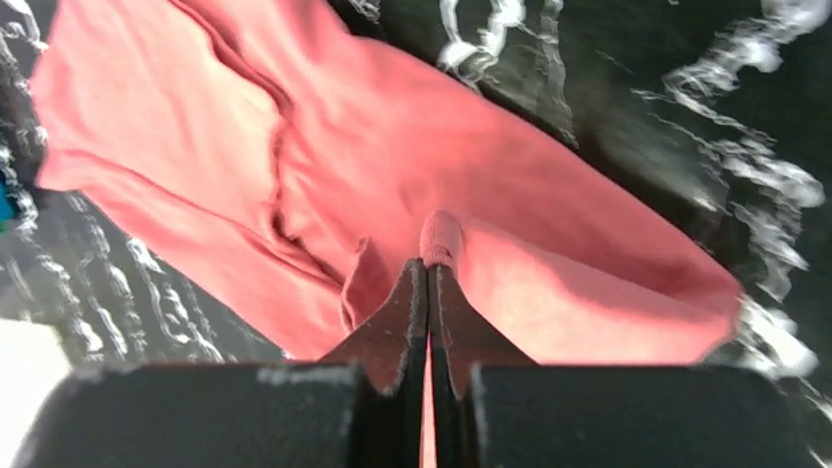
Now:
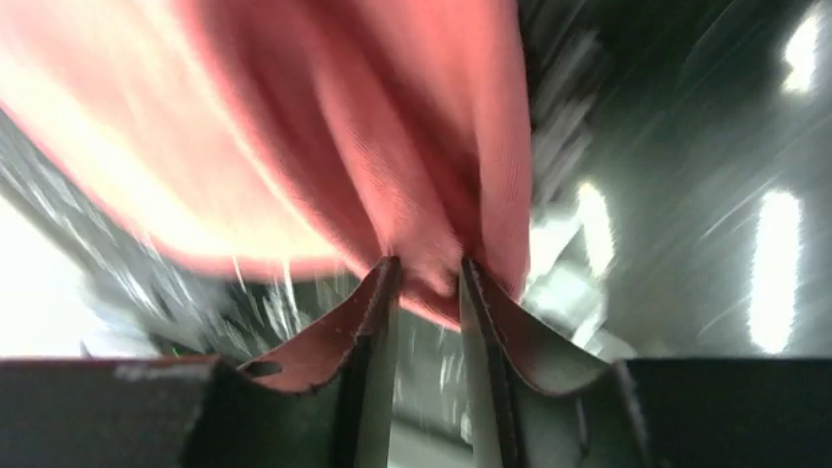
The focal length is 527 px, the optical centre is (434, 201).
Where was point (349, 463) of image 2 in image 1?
on the gripper
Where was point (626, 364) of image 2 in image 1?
on the gripper
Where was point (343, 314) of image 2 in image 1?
on the gripper
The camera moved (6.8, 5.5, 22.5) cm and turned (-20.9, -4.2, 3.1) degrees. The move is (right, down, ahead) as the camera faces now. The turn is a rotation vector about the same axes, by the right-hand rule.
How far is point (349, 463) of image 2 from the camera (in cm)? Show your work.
Same point in image 1: it moves with the camera, so can't triangulate
Depth ≈ 7.4 cm
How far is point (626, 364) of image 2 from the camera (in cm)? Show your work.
Same point in image 1: it moves with the camera, so can't triangulate
Depth ≈ 3.7 cm
